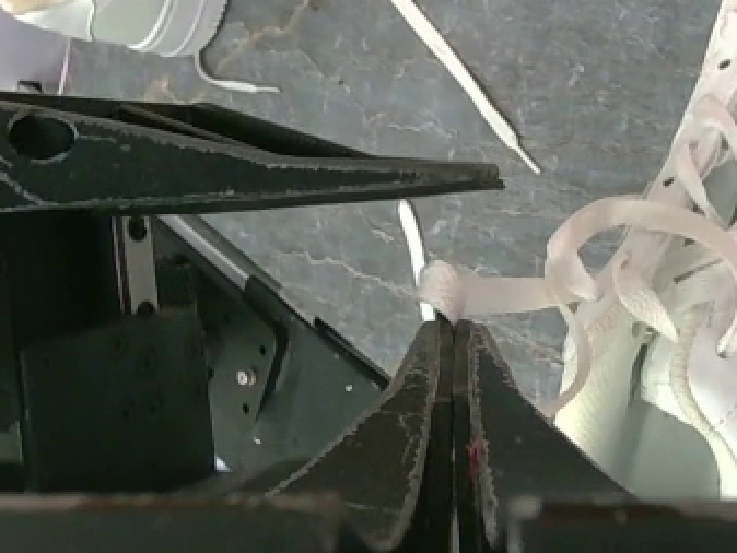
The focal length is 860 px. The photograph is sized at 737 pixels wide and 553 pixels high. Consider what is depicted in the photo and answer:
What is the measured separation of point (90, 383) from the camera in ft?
0.602

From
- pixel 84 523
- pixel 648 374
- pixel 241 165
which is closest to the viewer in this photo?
pixel 84 523

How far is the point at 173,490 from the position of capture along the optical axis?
203 millimetres

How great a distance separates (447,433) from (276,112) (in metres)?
0.428

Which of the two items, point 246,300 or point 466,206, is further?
point 246,300

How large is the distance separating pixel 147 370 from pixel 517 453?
12.6cm

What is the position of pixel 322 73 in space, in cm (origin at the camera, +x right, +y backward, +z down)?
(-2.5, -47.4, -11.3)

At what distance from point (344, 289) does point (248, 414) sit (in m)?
0.107

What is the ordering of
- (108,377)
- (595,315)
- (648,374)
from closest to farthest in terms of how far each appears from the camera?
(108,377), (595,315), (648,374)

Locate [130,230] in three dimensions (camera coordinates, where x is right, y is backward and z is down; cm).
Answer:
(-5.3, -19.9, -1.1)

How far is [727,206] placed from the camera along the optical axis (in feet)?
0.722

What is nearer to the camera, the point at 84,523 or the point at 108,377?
the point at 84,523

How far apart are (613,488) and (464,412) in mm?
26

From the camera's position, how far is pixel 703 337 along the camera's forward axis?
8.36 inches

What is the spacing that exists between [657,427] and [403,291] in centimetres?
18.9

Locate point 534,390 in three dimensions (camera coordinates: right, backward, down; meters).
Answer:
(0.075, -0.381, 0.051)

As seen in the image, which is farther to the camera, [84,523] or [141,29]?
[141,29]

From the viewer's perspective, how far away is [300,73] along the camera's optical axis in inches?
19.22

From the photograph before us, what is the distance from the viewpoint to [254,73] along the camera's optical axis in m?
0.519

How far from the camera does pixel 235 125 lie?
19.6 cm

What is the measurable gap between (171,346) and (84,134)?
70 mm

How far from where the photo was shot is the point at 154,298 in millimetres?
205

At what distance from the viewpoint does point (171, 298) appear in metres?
0.537
